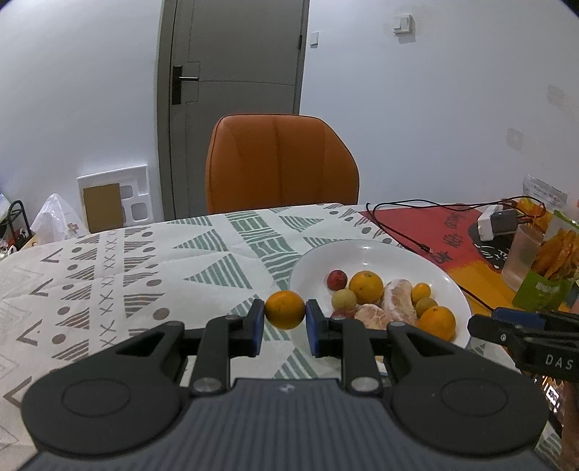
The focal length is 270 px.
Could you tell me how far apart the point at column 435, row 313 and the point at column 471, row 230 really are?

42cm

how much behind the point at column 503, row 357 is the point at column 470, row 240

27cm

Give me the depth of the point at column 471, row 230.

52cm

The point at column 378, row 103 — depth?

99cm

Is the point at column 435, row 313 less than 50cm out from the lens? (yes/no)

yes

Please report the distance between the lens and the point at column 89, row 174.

122cm

